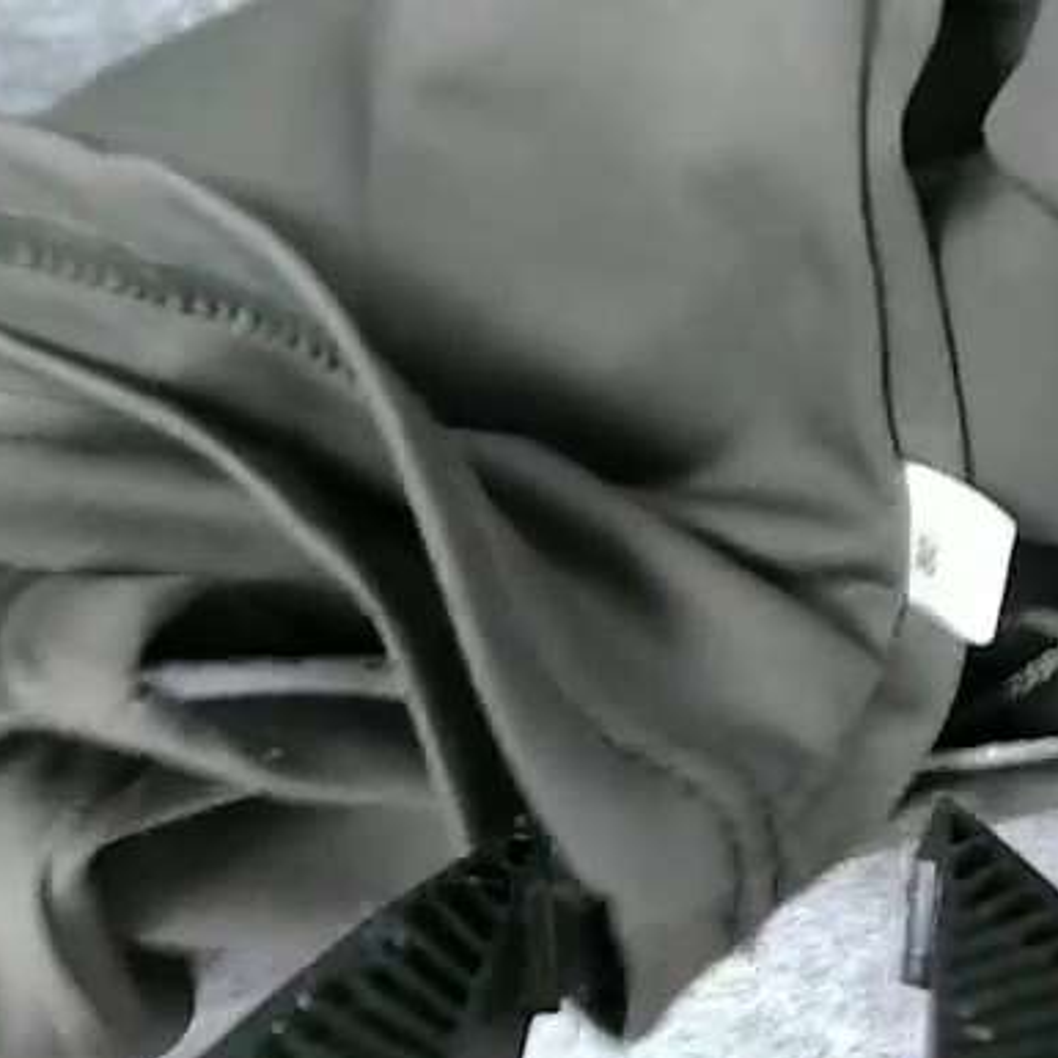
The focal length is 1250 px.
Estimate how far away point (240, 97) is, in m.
0.149
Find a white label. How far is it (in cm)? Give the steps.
Location: (957, 553)
Edges: (908, 553), (1012, 553)
Size in pixels = 1012 - 908 = 104 px
True size ≈ 1.3 cm
Depth = focal length × true size / size in pixels = 1250 × 1.3 / 104 = 15.6 cm
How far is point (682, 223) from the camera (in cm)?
15.4
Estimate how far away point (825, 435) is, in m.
0.160
